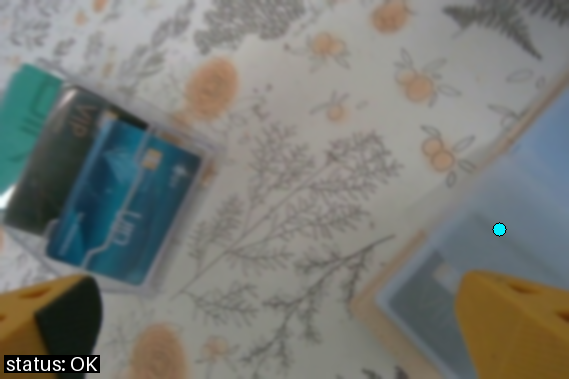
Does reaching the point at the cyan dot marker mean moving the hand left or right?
Looks like right.
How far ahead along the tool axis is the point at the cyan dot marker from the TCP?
That'd be 2.1 in.
